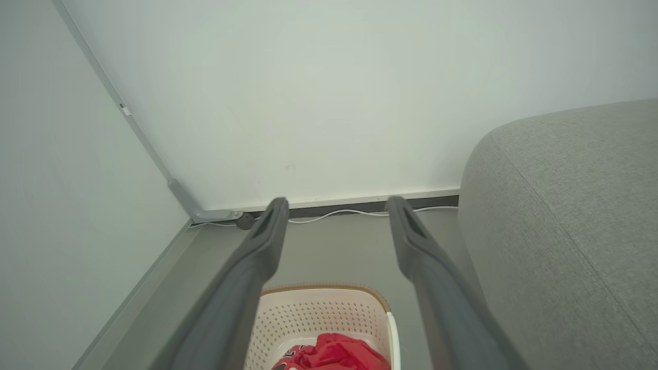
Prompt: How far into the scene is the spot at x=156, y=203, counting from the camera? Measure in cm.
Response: 72.2

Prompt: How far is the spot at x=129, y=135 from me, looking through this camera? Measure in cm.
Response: 67.0

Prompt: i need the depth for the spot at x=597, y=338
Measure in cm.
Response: 18.1

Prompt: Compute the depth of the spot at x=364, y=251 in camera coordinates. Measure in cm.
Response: 63.9

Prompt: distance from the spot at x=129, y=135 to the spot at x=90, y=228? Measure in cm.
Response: 26.0

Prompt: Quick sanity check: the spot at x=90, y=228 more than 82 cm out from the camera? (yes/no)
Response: no

